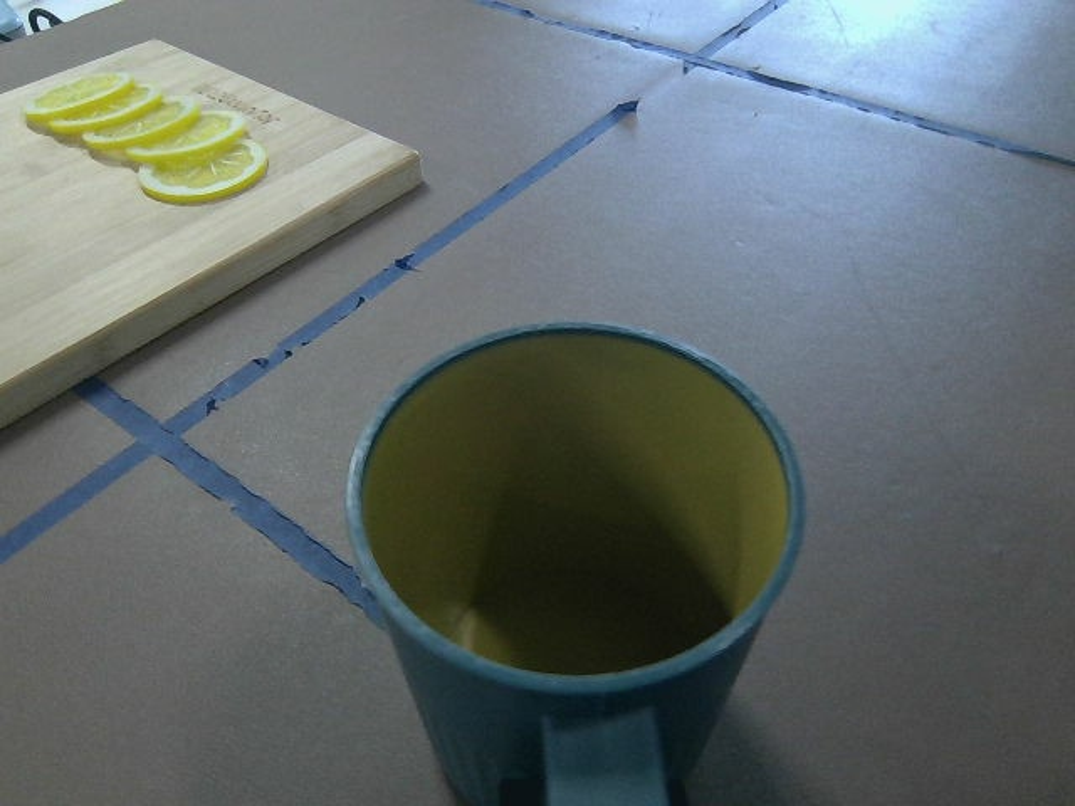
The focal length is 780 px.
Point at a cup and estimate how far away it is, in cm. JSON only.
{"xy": [592, 650], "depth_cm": 21.2}
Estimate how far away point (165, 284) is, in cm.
31.5
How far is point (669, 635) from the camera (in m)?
0.212
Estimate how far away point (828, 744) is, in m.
0.201
